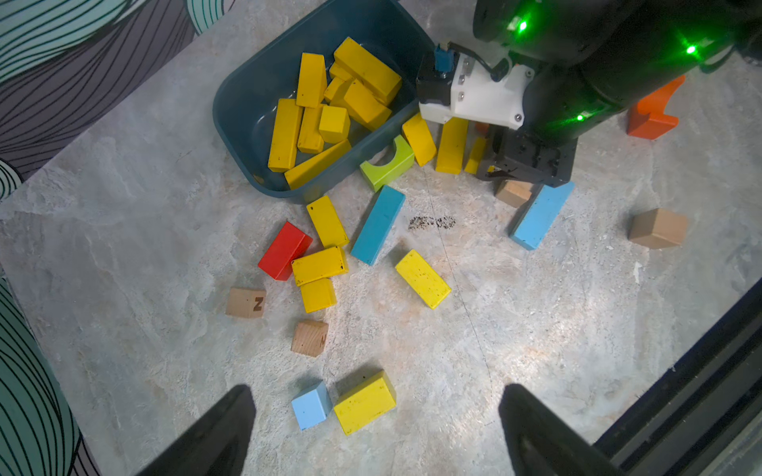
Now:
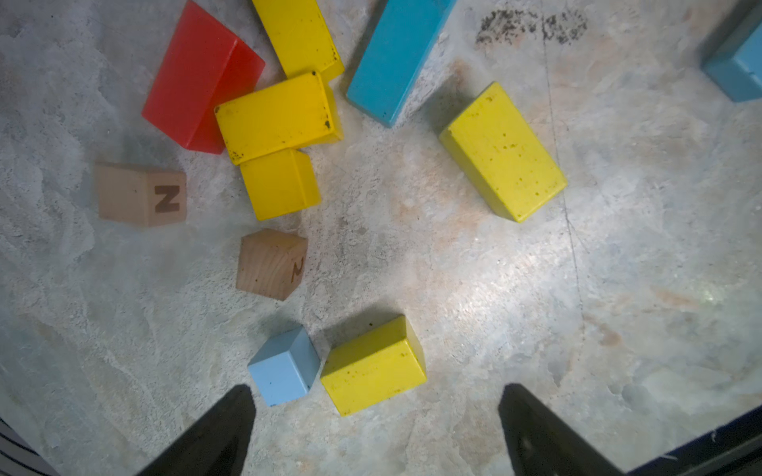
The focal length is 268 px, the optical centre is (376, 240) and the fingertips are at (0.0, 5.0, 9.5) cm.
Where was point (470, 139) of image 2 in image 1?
[405, 272]
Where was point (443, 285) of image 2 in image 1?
[405, 349]
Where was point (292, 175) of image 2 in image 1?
[324, 289]
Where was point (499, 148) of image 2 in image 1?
[418, 275]
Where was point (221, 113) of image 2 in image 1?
[294, 263]
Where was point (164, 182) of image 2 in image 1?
[259, 295]
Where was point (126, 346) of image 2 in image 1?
[208, 401]
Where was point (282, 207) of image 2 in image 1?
[318, 305]
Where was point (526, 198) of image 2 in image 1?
[433, 297]
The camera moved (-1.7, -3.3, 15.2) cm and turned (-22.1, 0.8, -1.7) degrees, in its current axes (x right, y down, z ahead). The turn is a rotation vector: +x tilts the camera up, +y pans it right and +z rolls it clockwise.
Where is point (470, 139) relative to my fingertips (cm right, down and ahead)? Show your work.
Match in image 1: (405, 272)
Lens distortion: small
With the camera's turn undone = (405, 272) rotated by (22.1, -0.8, 1.7) degrees = (403, 168)
Parallax in x = 403 - 470 = -67 px
Pixels from centre = 403 - 376 = 27 px
Depth = (focal length * move right - pixels from centre * move ahead) / parallax = (268 * (-1.7) - 27 * 15.2) / (-67) = (-455.6 - 410.4) / (-67) = -866 / (-67) = 12.9 cm
Right of the camera: about 4.5 cm
Down from the camera: about -4.5 cm
From the fingertips = (right, down, depth) - fingertips = (4.5, -4.5, 12.9) - (0.0, 5.0, 9.5) = (4.5, -9.5, 3.4) cm
Is that point where the fingertips would close? no
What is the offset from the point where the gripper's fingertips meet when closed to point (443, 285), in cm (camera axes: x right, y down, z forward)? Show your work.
Match in image 1: (405, 349)
Lens distortion: small
With the camera's turn undone = (405, 349) rotated by (22.1, -0.8, 1.7) degrees = (398, 241)
Parallax in x = 398 - 443 = -45 px
Pixels from centre = 398 - 376 = 22 px
Depth = (focal length * move right - pixels from centre * move ahead) / parallax = (268 * (-1.7) - 22 * 15.2) / (-45) = (-455.6 - 334.4) / (-45) = -790 / (-45) = 17.6 cm
Right of the camera: about 4.4 cm
Down from the camera: about 2.8 cm
From the fingertips = (right, down, depth) - fingertips = (4.4, 2.8, 17.6) - (0.0, 5.0, 9.5) = (4.4, -2.2, 8.1) cm
Is that point where the fingertips would close? no
